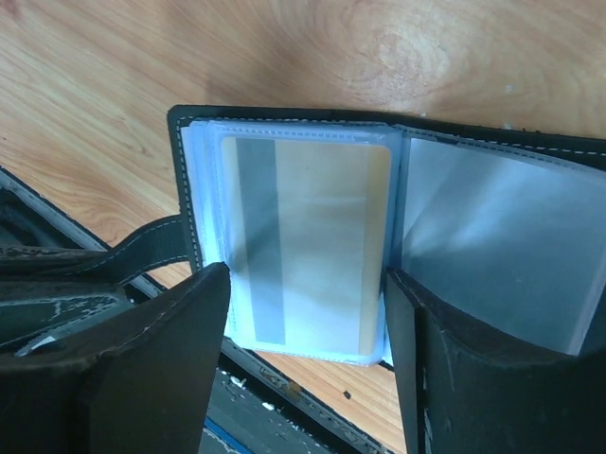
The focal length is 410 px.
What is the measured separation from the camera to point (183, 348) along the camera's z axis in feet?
0.339

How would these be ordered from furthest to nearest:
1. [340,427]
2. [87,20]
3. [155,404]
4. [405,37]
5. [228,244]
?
[340,427] > [87,20] > [228,244] > [405,37] > [155,404]

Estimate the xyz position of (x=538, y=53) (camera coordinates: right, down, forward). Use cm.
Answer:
(6.1, -4.5, 10.1)

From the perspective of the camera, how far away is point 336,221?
0.439 feet

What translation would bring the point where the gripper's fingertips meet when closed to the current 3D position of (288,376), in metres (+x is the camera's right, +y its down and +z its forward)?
(-0.009, 0.062, 0.065)

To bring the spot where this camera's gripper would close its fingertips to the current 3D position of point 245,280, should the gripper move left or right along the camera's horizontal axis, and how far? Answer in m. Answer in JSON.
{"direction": "left", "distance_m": 0.022}

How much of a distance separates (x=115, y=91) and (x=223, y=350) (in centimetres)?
15.6

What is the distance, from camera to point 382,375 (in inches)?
7.02

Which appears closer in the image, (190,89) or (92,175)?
(190,89)

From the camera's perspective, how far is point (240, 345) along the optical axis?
0.556 ft

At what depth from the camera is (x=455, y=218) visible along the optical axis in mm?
120

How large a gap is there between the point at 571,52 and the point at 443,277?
0.235 ft

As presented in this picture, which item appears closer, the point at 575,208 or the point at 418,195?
the point at 575,208

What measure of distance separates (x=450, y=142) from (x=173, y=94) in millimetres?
117

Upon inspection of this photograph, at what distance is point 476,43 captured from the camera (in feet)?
0.351

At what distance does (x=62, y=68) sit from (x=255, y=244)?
14.4cm

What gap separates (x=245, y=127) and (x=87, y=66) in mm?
116

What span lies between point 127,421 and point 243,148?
0.082 m

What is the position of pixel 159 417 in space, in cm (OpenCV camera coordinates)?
(-3.1, 4.2, 9.0)

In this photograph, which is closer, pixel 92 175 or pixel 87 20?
pixel 87 20

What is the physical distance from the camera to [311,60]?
0.440 ft

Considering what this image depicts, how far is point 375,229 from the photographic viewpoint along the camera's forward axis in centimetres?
13.2

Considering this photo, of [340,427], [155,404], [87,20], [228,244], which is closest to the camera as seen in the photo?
[155,404]

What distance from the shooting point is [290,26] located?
0.436 feet

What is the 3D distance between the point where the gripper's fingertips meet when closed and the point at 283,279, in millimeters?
8

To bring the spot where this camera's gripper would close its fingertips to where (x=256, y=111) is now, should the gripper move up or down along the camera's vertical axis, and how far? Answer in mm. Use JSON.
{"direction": "up", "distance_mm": 59}

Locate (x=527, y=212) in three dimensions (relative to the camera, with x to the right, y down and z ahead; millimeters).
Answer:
(62, -4, 109)
